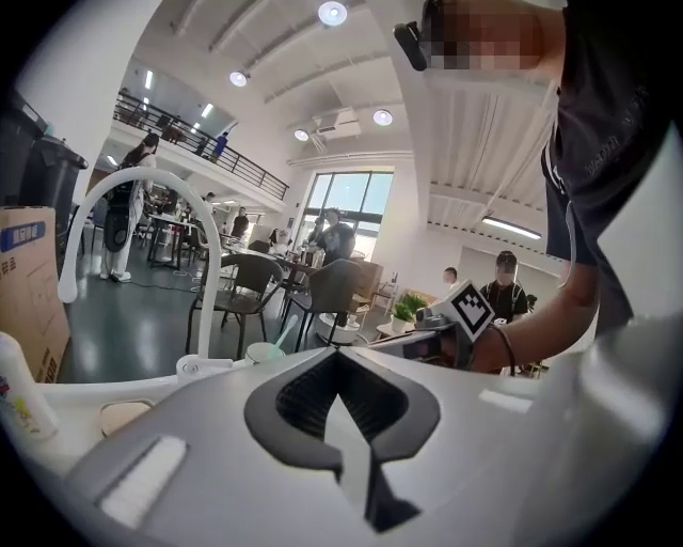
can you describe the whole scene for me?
it's a fisheye view of a big, bright indoor space with white walls, a high ceiling and a railed balcony on the left. several people are standing around tables and chairs, and someone in a dark shirt is close by on the right with a square black and white marker near their hand. dark gripper jaws and a pale grey surface fill the bottom, with a curved white faucet on the left.
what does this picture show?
a wide-angle view from a gripper by a sink with a white faucet, looking out at a large room with people, tables and chairs.
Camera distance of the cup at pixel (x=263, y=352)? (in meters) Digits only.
0.29
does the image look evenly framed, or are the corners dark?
the corners are dark
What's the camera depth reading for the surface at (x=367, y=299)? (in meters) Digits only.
3.70
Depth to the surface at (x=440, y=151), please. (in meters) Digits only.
1.65
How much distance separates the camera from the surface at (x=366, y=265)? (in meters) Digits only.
3.87
